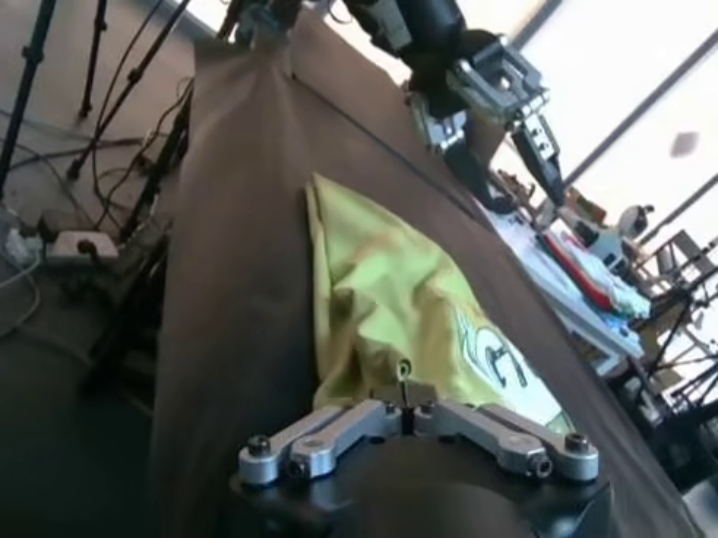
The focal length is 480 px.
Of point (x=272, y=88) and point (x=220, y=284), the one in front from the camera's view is point (x=220, y=284).
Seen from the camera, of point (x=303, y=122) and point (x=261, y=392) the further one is point (x=303, y=122).
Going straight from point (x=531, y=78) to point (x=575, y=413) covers 13 in.
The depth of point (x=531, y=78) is 16 in.
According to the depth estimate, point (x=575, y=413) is 19 in from the camera.
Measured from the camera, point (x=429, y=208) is 26 in away.
